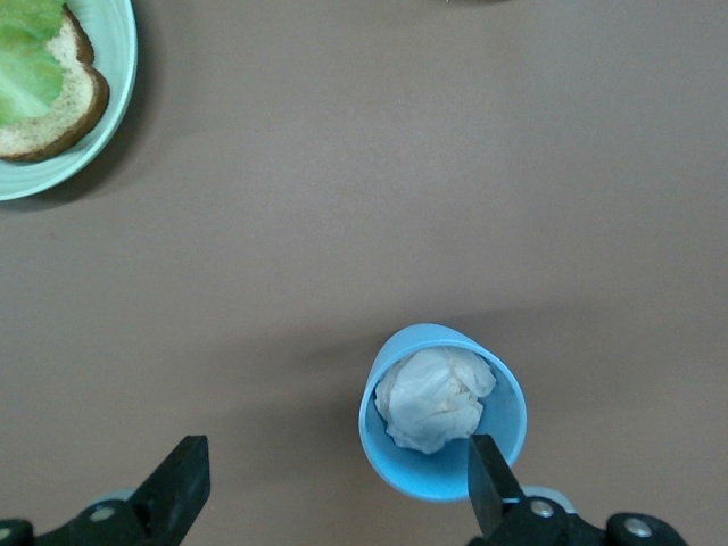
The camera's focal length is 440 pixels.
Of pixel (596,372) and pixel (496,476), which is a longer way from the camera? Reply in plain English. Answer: Pixel (596,372) is more distant.
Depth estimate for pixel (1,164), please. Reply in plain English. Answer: Estimated at 29.0 cm.
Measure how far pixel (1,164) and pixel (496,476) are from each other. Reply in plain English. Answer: Around 35.0 cm, point to point.
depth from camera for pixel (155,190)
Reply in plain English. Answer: It's about 29.9 cm away.
